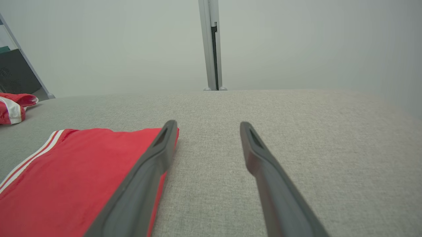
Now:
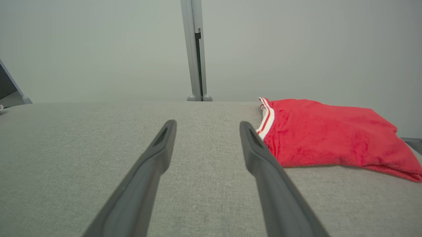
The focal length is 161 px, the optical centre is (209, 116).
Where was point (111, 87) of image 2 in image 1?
[131, 81]
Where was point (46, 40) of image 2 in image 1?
[70, 38]
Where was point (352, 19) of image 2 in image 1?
[367, 8]
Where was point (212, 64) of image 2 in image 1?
[227, 56]
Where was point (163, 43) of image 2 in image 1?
[181, 38]
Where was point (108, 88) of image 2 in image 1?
[128, 83]
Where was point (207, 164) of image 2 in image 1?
[236, 138]
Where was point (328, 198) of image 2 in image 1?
[349, 163]
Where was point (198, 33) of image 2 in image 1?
[214, 26]
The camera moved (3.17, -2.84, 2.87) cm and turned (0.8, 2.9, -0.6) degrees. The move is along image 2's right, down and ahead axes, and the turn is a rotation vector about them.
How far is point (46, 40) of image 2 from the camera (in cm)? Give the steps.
Match in image 1: (70, 38)
Lens distortion: too large to triangulate
Depth ≈ 64.4 cm
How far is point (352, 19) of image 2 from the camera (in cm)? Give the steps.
Match in image 1: (367, 8)
Lens distortion: too large to triangulate
Depth ≈ 47.7 cm
